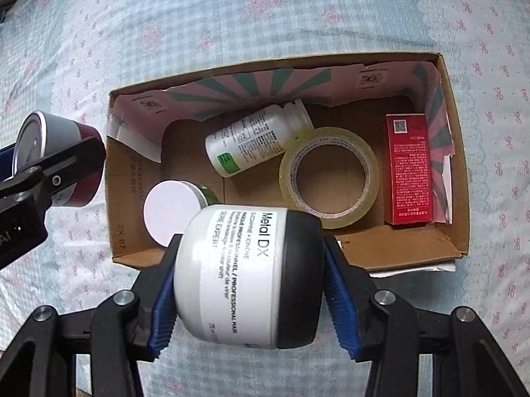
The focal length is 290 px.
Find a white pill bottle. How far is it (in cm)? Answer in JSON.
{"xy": [265, 133], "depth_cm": 26.9}
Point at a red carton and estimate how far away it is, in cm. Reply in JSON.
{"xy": [408, 194], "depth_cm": 23.7}
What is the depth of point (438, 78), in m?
0.191
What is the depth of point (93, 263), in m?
0.369
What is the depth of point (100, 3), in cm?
41.6
